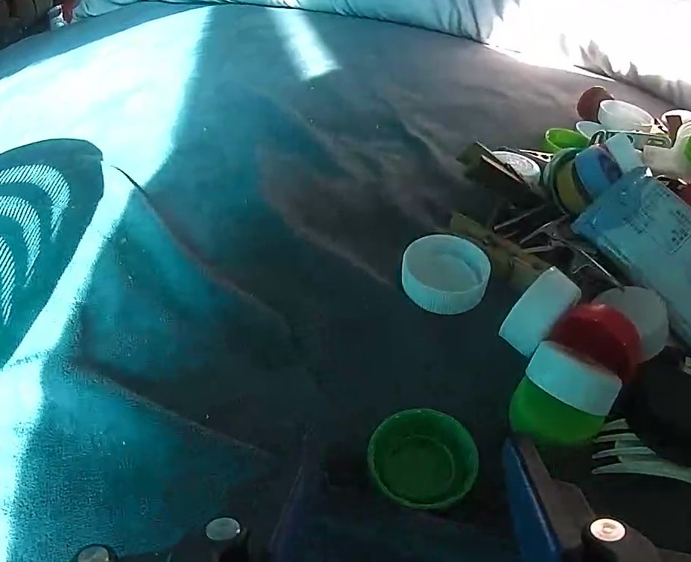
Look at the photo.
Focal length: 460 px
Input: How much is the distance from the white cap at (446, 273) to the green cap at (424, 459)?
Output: 70 millimetres
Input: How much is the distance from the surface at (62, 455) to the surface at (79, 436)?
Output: 9 millimetres
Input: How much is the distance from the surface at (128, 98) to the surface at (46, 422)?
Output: 318 millimetres
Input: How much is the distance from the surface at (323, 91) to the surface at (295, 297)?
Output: 207 millimetres
